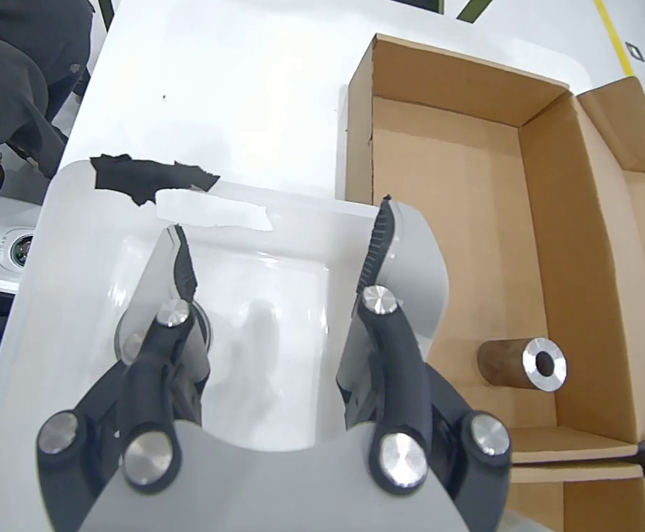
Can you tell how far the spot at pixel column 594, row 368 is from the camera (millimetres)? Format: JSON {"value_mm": 295}
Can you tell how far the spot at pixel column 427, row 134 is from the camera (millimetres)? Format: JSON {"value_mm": 347}
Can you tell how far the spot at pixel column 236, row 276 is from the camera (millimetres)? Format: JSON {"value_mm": 271}
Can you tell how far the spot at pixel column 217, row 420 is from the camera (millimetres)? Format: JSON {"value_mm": 248}
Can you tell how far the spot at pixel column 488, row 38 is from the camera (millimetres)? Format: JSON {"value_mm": 407}
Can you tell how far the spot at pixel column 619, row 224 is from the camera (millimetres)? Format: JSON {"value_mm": 339}
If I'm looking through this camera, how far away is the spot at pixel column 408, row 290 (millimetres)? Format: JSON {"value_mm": 103}
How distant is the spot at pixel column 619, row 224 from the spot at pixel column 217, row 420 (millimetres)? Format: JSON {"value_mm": 408}
